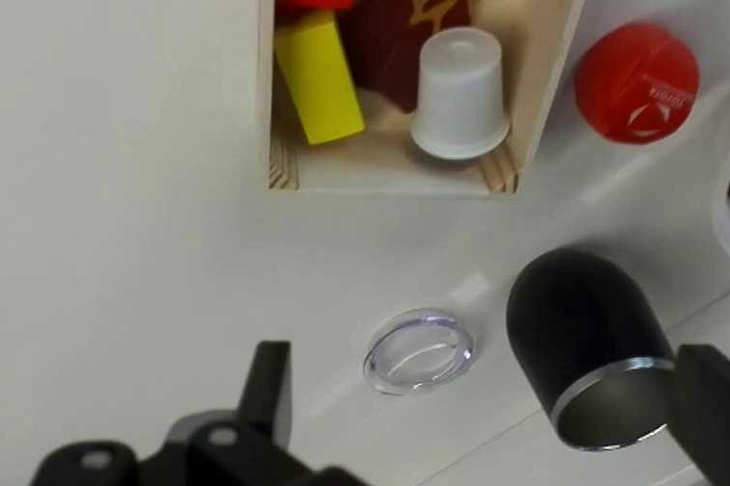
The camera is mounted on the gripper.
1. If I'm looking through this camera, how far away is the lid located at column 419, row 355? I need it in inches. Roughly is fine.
20 in
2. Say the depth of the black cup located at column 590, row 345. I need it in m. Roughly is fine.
0.39 m
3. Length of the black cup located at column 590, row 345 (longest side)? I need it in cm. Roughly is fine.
13 cm
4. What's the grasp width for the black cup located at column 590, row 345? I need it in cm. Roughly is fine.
8 cm
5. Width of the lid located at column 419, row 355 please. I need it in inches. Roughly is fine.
3 in
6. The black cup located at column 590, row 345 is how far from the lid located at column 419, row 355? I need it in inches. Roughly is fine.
6 in
